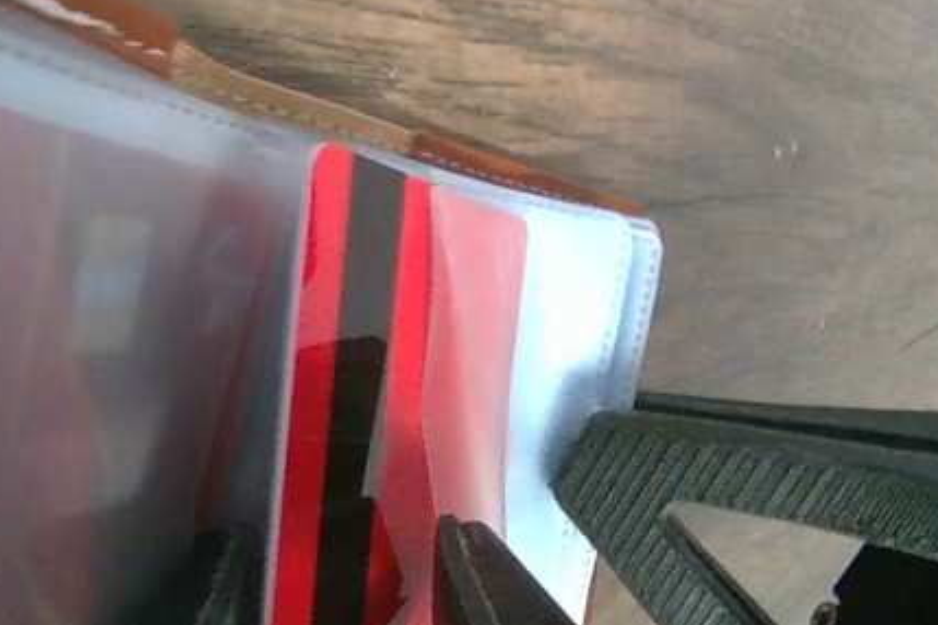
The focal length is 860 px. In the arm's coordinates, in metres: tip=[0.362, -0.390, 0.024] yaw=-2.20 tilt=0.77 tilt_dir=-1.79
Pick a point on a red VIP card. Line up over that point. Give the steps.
Red VIP card: at (12, 293)
Going straight down, the gripper lands at: (348, 575)
Error right in the picture ~ -0.032 m
Error up in the picture ~ 0.035 m
Picture right, in the arm's axes = (cos(yaw), sin(yaw)) = (cos(-2.20), sin(-2.20)) = (-0.589, -0.808)
Picture up, in the arm's axes = (-sin(yaw), cos(yaw)) = (0.808, -0.589)
Move = error right * picture right + error up * picture up = -0.032 * (-0.589, -0.808) + 0.035 * (0.808, -0.589) = (0.047, 0.005) m
Goal = tip + move = (0.362, -0.390) + (0.047, 0.005) = (0.409, -0.385) m
Length of the move = sqrt(0.047**2 + 0.005**2) = 0.047 m
Lined up before moving (within 0.02 m)? 0.047 >= 0.02, so no
